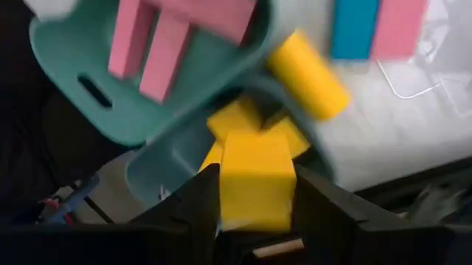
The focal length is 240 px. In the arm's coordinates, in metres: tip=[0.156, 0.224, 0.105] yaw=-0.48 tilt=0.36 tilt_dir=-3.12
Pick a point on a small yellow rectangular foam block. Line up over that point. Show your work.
Small yellow rectangular foam block: pixel (254, 177)
Going straight down, the gripper lands at: (259, 174)
Error right in the picture ≈ 0.002 m
Error up in the picture ≈ 0.013 m
Picture right, in the arm's axes = (cos(yaw), sin(yaw)) = (cos(-0.48), sin(-0.48)) = (0.887, -0.462)
Picture up, in the arm's axes = (-sin(yaw), cos(yaw)) = (0.462, 0.887)
Move = error right × picture right + error up × picture up = 0.002 × (0.887, -0.462) + 0.013 × (0.462, 0.887) = (0.008, 0.011) m
New position = tip + move = (0.156, 0.224) + (0.008, 0.011) = (0.164, 0.235) m
Length of the move = √(0.008² + 0.011²) = 0.014 m
Lined up already (within 0.02 m)? 0.014 < 0.02, so yes
